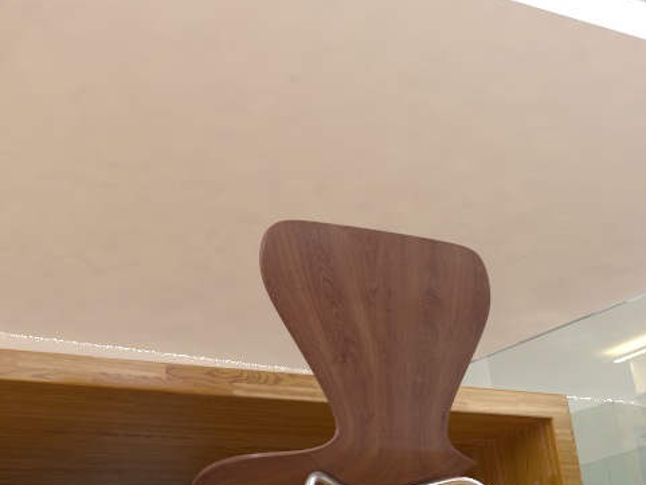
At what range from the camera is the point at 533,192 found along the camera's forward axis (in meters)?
7.22

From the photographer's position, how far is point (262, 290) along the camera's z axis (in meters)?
8.31

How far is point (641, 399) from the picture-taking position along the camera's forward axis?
2268mm

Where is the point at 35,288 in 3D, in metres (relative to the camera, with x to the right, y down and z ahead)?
(-1.93, 0.31, 7.86)

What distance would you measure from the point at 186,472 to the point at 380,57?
3.71 metres

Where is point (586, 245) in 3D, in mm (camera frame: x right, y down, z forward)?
(1706, 21, 7960)

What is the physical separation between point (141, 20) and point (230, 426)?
3625mm

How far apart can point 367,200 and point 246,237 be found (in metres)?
0.84

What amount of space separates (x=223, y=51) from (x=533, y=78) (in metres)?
1.57

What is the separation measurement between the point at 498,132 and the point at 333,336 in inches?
201

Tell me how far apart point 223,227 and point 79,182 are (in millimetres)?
1072

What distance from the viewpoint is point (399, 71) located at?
233 inches

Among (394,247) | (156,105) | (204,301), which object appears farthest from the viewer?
(204,301)

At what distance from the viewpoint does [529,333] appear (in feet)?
31.1

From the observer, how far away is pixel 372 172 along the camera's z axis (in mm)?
6878

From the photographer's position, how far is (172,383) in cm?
183

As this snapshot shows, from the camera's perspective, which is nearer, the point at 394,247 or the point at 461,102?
the point at 394,247

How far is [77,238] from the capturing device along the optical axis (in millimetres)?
7261

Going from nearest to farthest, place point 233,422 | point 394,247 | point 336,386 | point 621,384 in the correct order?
point 336,386 < point 394,247 < point 233,422 < point 621,384

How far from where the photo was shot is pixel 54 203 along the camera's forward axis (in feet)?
22.4

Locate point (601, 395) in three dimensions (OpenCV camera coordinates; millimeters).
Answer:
(532, 295, 2340)

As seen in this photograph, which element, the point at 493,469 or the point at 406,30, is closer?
the point at 493,469

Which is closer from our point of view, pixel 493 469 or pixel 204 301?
pixel 493 469
